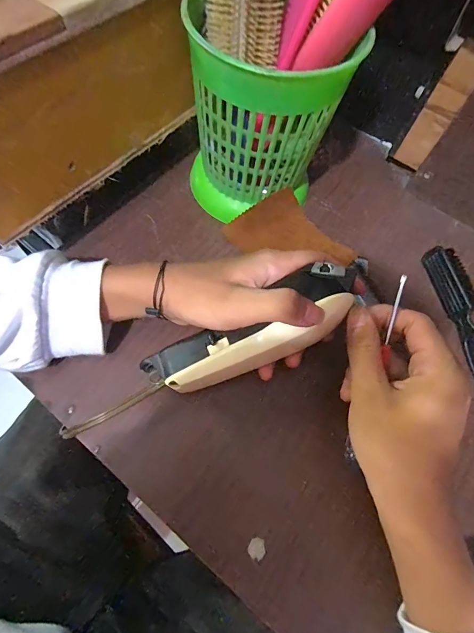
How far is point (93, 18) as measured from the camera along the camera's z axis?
19.1 cm

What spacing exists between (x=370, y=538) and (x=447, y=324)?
180 millimetres

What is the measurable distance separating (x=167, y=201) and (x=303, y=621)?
1.104 ft

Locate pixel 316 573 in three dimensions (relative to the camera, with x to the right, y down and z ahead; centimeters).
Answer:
(5.1, 16.4, 23.5)

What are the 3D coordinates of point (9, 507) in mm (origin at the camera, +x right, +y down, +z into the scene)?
(-255, 212, 401)

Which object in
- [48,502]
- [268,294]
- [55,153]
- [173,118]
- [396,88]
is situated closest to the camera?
[268,294]

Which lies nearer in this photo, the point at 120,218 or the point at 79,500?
the point at 120,218

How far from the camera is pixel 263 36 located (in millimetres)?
222

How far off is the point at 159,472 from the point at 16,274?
163mm

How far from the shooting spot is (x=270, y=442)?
0.26m

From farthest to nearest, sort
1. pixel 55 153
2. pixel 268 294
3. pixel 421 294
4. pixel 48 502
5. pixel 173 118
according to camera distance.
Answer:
pixel 48 502, pixel 421 294, pixel 173 118, pixel 55 153, pixel 268 294

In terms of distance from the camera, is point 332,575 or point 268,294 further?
point 332,575

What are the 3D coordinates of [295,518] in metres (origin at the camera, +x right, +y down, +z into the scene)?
(0.039, 0.134, 0.243)

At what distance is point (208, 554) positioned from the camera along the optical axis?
231mm

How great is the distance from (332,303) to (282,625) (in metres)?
0.20

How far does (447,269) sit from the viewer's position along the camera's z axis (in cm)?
30.7

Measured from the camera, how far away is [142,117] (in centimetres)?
26.6

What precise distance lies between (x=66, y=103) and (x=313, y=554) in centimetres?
33.0

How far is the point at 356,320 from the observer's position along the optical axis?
236mm

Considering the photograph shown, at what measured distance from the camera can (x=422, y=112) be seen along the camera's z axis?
0.31 m

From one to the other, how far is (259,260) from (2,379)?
3.804 ft

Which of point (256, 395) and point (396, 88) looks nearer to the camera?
point (256, 395)

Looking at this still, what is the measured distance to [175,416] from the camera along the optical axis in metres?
0.26
